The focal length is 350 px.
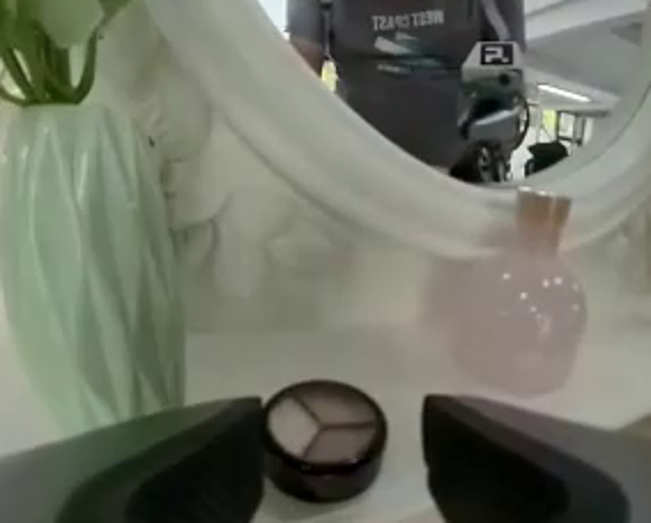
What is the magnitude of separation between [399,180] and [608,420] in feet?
0.567

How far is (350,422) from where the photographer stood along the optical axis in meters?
0.131

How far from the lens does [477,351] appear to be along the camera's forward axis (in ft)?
0.587

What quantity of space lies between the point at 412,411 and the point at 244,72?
0.581 feet

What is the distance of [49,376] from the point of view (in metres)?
0.080

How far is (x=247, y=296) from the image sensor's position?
0.192m

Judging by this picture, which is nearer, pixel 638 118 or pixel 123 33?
pixel 123 33

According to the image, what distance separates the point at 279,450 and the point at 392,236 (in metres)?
0.121

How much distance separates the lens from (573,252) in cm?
23.3

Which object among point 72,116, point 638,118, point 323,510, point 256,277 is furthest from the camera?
point 638,118

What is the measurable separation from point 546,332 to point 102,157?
201mm

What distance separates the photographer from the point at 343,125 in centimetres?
16.3

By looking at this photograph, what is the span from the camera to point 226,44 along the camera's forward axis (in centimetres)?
13.7

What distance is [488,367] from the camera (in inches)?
6.82

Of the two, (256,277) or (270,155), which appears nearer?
(270,155)

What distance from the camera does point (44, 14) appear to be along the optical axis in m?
0.052

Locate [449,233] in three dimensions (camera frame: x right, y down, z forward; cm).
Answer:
(7.2, -1.5, 19.3)

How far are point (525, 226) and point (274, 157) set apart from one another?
5.33 inches

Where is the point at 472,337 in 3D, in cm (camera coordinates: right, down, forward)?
(8.1, 4.3, 18.1)

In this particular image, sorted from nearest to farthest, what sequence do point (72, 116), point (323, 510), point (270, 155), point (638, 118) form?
point (72, 116)
point (323, 510)
point (270, 155)
point (638, 118)

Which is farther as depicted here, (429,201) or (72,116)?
(429,201)

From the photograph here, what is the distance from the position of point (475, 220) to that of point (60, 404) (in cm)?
20.8

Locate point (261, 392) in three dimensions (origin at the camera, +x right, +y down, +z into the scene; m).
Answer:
(-0.031, 0.063, 0.161)
